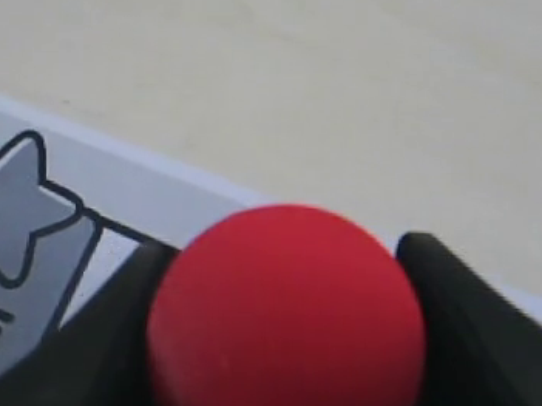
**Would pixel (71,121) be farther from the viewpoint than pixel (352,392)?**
Yes.

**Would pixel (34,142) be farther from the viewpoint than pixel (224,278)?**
Yes.

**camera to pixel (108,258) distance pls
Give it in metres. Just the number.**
0.187

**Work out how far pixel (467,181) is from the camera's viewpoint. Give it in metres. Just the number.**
0.186

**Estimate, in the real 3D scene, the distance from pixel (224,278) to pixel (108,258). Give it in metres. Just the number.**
0.095

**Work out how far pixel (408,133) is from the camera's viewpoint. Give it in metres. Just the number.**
0.190

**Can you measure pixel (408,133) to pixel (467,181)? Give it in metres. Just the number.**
0.018

